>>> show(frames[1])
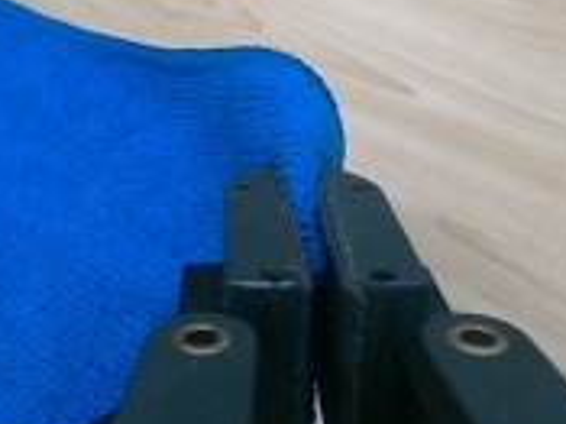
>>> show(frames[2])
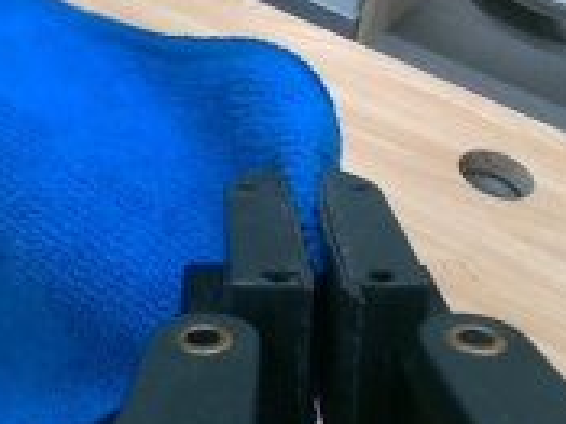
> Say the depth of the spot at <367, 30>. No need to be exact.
I'd estimate 172 cm.
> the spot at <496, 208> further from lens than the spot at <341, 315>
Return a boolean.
true
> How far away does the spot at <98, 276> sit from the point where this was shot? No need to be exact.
Close to 13 cm.
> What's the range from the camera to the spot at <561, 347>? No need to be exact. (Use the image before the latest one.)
21 cm or so.
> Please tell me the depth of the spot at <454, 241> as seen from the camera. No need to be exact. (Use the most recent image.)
It's 42 cm away.
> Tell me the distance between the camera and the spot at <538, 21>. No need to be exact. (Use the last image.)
Close to 197 cm.
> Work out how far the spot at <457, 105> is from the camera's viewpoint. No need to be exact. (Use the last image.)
Roughly 52 cm from the viewpoint.
